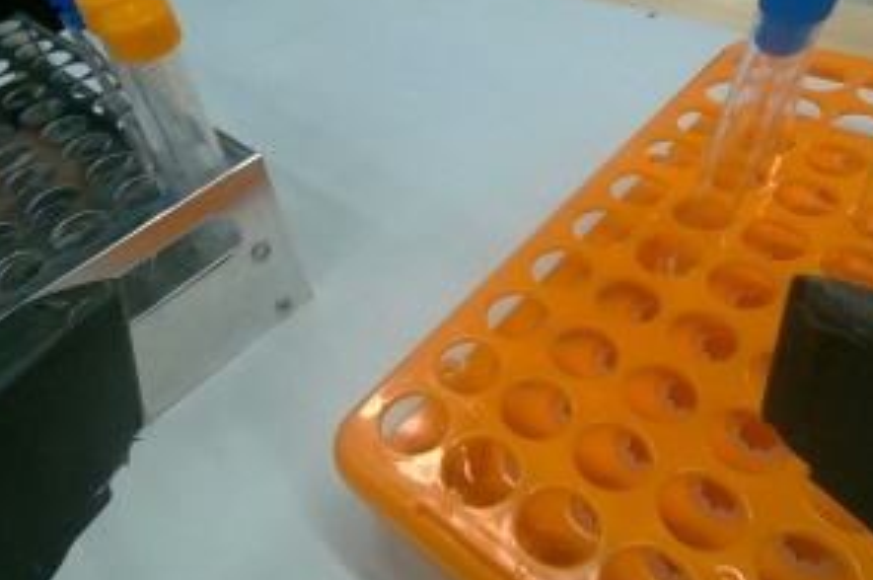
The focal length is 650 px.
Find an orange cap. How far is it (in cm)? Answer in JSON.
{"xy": [140, 31], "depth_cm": 18.0}
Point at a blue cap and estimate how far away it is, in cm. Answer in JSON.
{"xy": [800, 7], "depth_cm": 14.0}
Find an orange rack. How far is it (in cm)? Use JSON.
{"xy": [560, 445], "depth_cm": 15.8}
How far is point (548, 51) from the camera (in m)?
0.38
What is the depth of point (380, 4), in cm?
45.8
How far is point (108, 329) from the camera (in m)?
0.08
